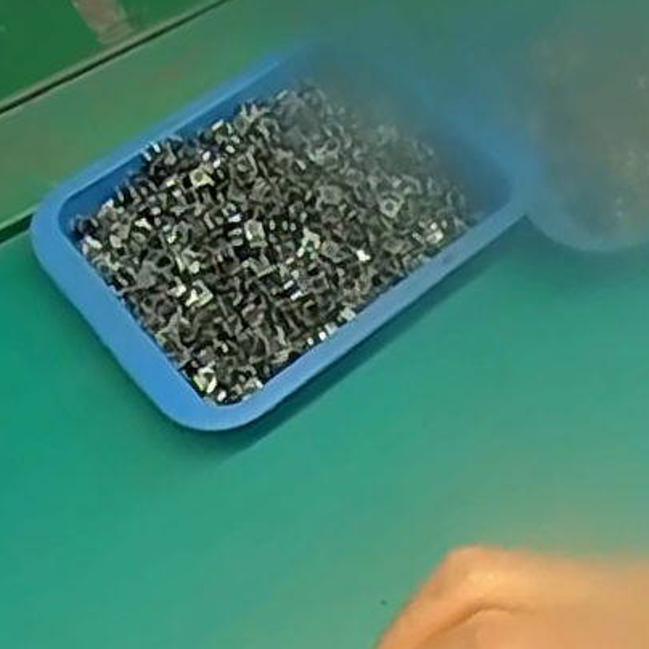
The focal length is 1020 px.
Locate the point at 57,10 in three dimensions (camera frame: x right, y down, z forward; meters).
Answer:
(-0.115, -0.134, 0.446)

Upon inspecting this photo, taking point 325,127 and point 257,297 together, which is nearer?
point 257,297

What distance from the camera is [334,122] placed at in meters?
0.39

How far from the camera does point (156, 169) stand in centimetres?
37.7

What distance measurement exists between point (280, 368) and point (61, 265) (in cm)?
8.4

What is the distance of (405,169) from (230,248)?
0.241ft

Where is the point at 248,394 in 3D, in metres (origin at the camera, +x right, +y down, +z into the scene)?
(-0.025, 0.023, 0.339)

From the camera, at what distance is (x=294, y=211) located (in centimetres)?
36.1

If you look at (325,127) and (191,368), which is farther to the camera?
(325,127)

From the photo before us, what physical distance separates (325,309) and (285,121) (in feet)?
0.27

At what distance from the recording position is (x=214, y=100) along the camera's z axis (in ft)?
1.31

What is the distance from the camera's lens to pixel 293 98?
0.40m

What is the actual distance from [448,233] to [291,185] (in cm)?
5.9

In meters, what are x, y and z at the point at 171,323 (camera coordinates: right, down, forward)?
(-0.052, 0.000, 0.345)

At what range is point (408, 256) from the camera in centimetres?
36.4

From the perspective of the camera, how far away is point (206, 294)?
1.147 ft

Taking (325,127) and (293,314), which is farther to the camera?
(325,127)

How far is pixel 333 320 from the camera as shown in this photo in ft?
1.15

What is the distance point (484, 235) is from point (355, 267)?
46mm

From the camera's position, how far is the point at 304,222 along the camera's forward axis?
1.180 feet

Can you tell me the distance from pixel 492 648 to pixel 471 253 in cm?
17.9
